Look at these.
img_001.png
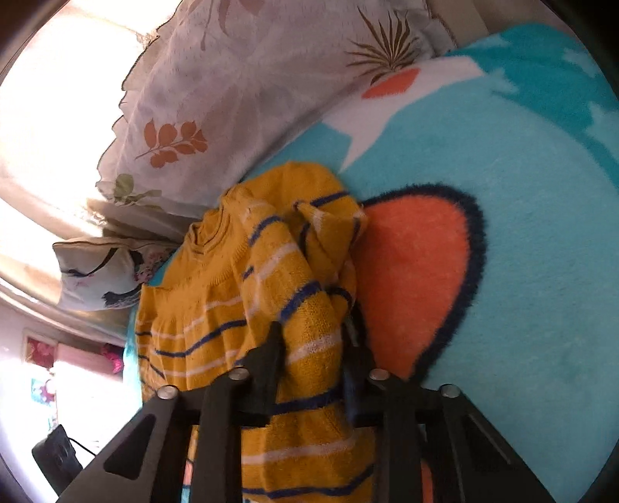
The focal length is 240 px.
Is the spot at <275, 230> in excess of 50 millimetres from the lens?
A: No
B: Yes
B
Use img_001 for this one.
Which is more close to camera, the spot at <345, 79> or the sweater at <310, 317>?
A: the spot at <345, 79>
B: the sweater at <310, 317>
B
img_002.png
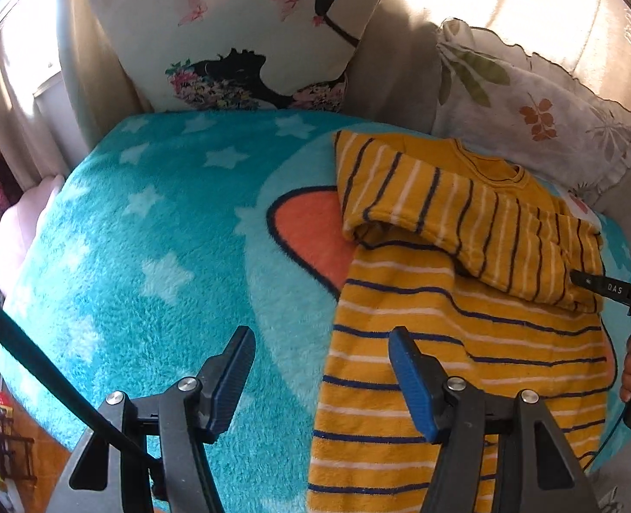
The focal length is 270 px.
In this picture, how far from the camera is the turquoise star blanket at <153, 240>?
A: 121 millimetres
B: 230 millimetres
B
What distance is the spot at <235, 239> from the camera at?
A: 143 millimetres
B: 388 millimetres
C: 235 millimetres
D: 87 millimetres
C
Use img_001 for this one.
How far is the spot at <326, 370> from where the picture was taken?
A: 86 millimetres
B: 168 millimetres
A
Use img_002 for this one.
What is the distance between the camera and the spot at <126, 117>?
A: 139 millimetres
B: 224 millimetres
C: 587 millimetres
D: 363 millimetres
D
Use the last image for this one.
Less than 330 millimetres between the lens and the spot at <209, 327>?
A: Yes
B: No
A
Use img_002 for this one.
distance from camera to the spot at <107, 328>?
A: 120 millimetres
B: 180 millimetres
B
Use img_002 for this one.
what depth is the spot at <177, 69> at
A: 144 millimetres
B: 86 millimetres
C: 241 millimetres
C
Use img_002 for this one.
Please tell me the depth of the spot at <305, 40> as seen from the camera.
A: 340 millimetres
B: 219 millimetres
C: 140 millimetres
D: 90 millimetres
B
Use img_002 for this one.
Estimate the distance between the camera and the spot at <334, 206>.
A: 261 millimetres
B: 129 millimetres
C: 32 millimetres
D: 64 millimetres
A
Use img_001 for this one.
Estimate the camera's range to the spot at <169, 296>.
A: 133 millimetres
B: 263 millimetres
B
